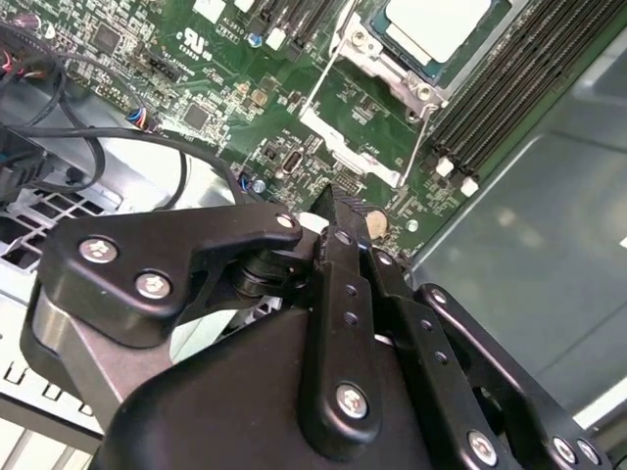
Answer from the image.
1. Taking depth into account, what's the distance between the green motherboard at [226, 58] and the cpu at [438, 24] (centimetres)? Roughly is fine. Reply in plain English.
My estimate is 11 cm.
2. In three-dimensional space, how far apart are pixel [419, 188] and pixel [301, 439] (centimetres)? Roughly is fine. Reply in plain English.
Close to 20 cm.
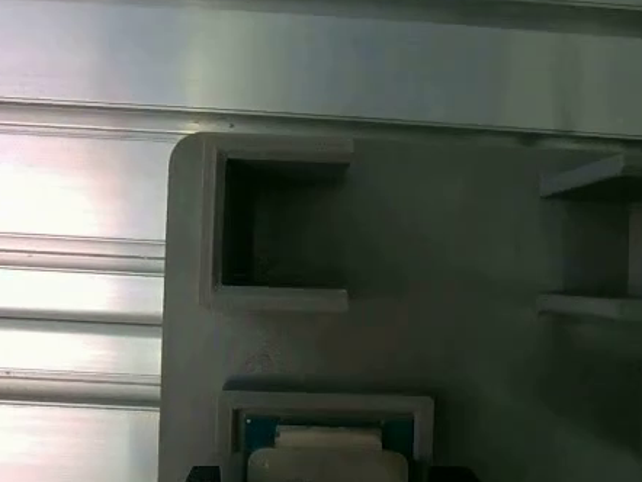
3. Taking depth into account, what's the distance between the tray at [481, 243] and pixel [376, 384] (centimetres)? Roughly is fine. Reply in plain English.
My estimate is 5 cm.
4. In three-dimensional space, how far apart are pixel [546, 436] and pixel [581, 449] (centimetres)? Roughly is fine. Reply in plain English.
Close to 1 cm.
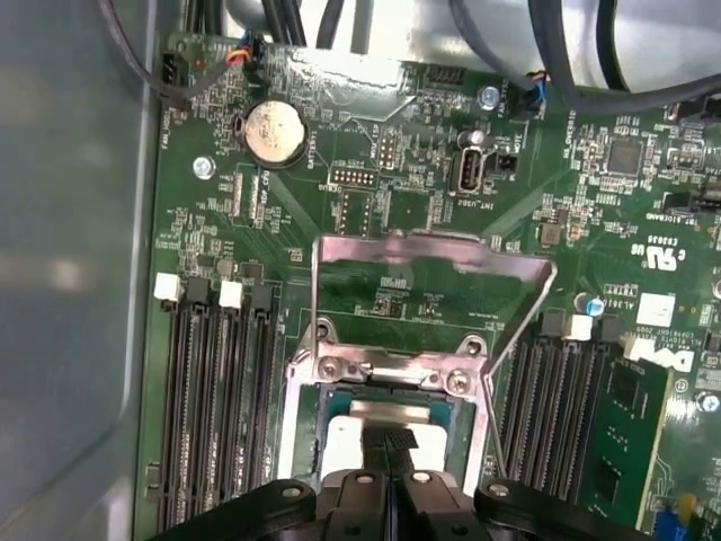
5. Taking depth into account, what's the distance between pixel [527, 522] and the cpu at [357, 420] (centimetres)? Roughly is fine. Reply in plain English.
My estimate is 7 cm.
6. In three-dimensional space, how far apart are pixel [597, 383] and pixel [216, 148] (centimetres)? Roughly is fine. Reply in plain English.
Close to 16 cm.
